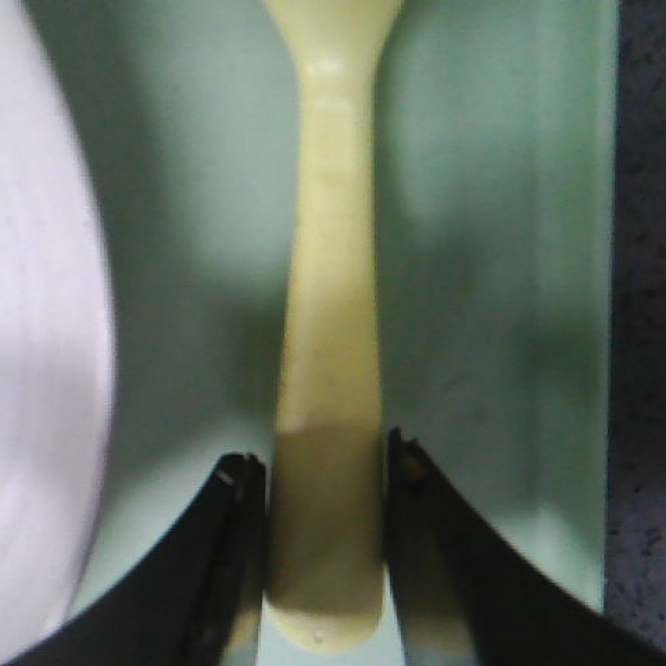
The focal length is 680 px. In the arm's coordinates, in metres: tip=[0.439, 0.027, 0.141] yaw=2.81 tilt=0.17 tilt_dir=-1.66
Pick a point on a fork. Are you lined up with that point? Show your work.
Fork: at (328, 361)
Spot straight below the gripper: (328, 504)
Gap right in the image ≈ 0.000 m
Gap up in the image ≈ 0.024 m
Image right, in the arm's axes = (cos(yaw), sin(yaw)) = (cos(2.81), sin(2.81)) = (-0.946, 0.326)
Image up, in the arm's axes = (-sin(yaw), cos(yaw)) = (-0.326, -0.946)
Move = gap right × image right + gap up × image up = 0.000 × (-0.946, 0.326) + 0.024 × (-0.326, -0.946) = (-0.008, -0.023) m
New position = tip + move = (0.439, 0.027) + (-0.008, -0.023) = (0.431, 0.004) m
Length of the move = √((-0.008)² + (-0.023)²) = 0.024 m
Lined up (within 0.02 m)? 0.024 ≥ 0.02, so no
